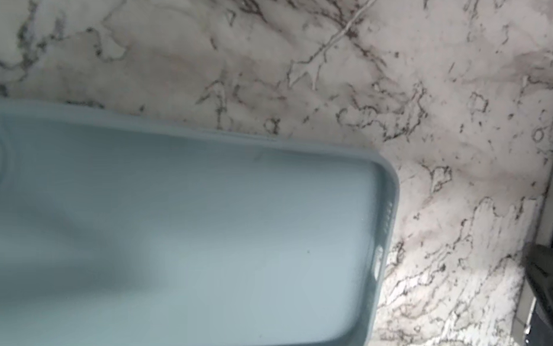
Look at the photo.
Depth reading at the spot at [257, 214], in cm? No need to be exact. Return JSON. Answer: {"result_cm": 13}
Figure out whether the spot at [382, 298] or the spot at [105, 224] is nearer the camera. Return JSON. Answer: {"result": "spot at [105, 224]"}
What distance separates the spot at [52, 7] from the camera, in cm? No need to be exact. Return JSON. Answer: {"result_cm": 11}
Distance of the spot at [453, 217] from the lens, in cm? No need to be exact. Return JSON. Answer: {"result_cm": 14}
Report the depth value at the spot at [190, 45]. Measure in cm. No need to be exact. Return JSON. Answer: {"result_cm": 11}
Distance of the spot at [52, 7] relative to the spot at [257, 214], in cm? No need to be exact. Return JSON. Answer: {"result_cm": 7}
